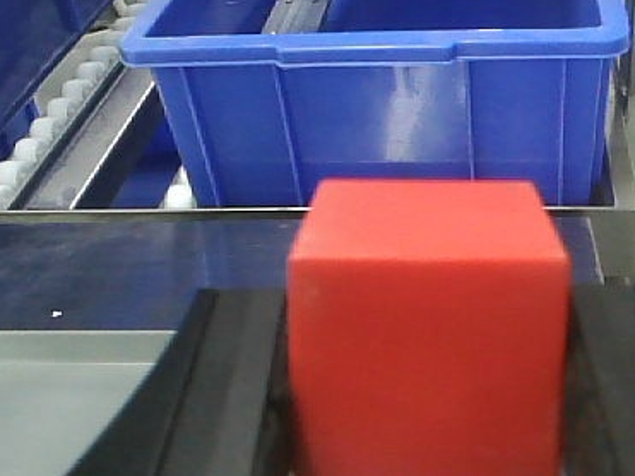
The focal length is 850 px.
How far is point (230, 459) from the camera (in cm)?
8.0
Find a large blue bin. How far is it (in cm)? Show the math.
Position in the image: (468, 45)
Edges: (135, 23), (627, 20)
Apparent size = sqrt((627 - 135)**2 + (23 - 20)**2) = 492 px
Physical size ~ 34.4 cm
Depth = focal length * physical size / apparent size = 850 * 34.4 / 492 = 59.4 cm
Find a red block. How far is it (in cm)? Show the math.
Position in the image: (430, 285)
Edges: (289, 340), (563, 343)
Apparent size = sqrt((563 - 289)**2 + (343 - 340)**2) = 274 px
Physical size ~ 3.2 cm
Depth = focal length * physical size / apparent size = 850 * 3.2 / 274 = 9.9 cm
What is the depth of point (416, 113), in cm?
60.4
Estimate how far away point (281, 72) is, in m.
0.589
